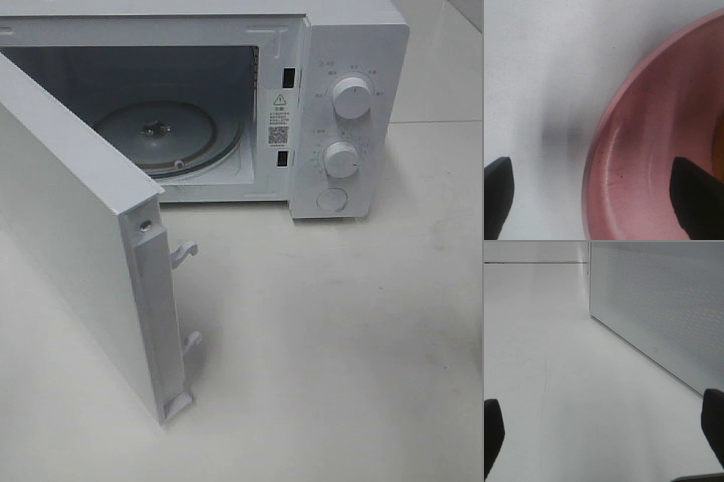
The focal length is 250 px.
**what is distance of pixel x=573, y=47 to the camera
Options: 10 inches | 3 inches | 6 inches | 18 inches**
6 inches

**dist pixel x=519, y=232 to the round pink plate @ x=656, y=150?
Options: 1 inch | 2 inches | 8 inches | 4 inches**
4 inches

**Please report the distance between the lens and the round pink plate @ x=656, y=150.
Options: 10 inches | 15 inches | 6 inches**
6 inches

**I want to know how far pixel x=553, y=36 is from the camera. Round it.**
6 inches.

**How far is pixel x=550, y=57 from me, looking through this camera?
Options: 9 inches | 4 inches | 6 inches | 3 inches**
6 inches

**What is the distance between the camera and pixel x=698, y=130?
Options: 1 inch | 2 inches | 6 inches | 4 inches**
6 inches

